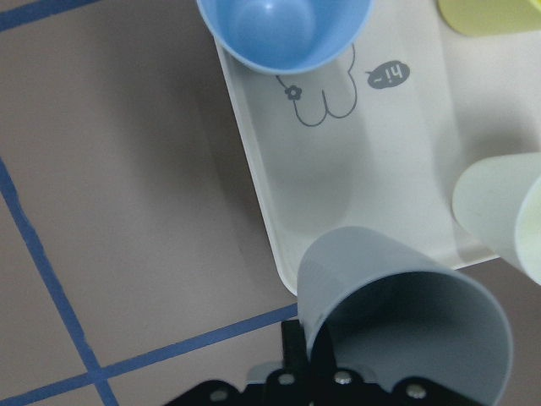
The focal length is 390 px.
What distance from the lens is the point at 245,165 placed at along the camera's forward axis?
26.2 centimetres

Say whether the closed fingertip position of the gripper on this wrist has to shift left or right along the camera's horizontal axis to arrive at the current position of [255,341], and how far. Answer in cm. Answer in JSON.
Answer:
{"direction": "left", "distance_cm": 2.5}

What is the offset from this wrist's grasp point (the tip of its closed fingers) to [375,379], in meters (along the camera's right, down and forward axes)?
(0.031, 0.017, 0.007)

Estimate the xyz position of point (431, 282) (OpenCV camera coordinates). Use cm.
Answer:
(7.6, 3.7, 18.7)

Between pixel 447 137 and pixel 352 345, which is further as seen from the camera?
pixel 447 137

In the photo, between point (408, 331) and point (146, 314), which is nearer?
point (408, 331)

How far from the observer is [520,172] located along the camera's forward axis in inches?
8.02

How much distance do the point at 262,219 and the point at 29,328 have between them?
0.18 m

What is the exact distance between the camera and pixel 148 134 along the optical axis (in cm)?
25.3

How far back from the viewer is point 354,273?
0.16 meters

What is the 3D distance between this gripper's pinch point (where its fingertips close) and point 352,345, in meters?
0.05

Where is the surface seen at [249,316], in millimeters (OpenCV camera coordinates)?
(-17, 82, 285)

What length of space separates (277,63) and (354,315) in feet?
0.52

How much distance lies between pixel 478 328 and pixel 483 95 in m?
0.17

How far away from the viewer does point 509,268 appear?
29.3 centimetres

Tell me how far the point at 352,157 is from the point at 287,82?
66 millimetres

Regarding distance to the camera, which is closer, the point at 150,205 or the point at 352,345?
the point at 352,345

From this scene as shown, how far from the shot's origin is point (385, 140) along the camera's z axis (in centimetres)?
26.5

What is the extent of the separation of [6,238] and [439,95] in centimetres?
30.2

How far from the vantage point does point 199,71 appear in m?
0.25

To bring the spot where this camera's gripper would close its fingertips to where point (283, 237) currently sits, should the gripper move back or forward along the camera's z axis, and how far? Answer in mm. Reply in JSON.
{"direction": "forward", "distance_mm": 113}

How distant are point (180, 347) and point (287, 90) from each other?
0.643ft

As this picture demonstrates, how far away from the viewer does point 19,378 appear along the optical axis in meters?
0.28

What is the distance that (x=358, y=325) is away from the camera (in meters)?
0.22

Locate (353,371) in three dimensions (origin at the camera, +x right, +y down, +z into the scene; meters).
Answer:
(0.024, 0.049, 0.116)
